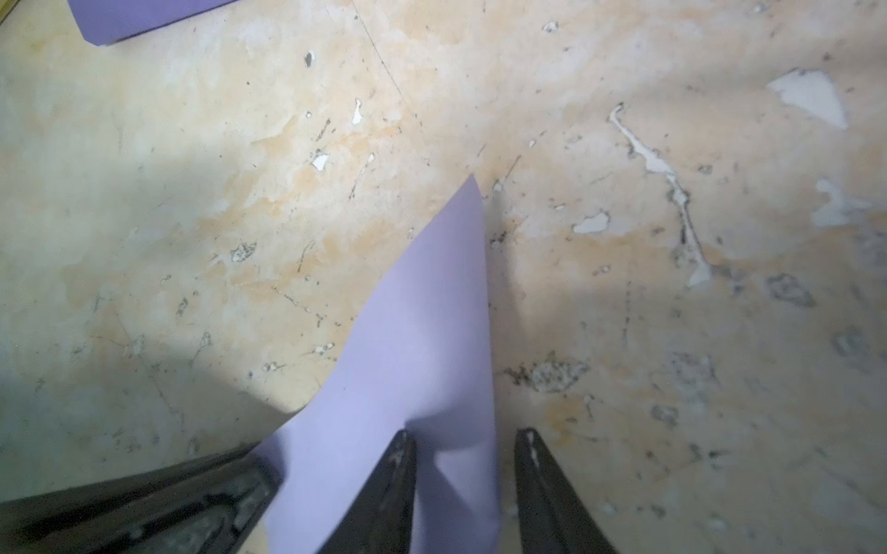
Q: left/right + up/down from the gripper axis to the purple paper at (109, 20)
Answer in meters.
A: It's 0.19 m to the left and 0.13 m up.
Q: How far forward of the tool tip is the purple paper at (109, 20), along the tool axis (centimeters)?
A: 14 cm.
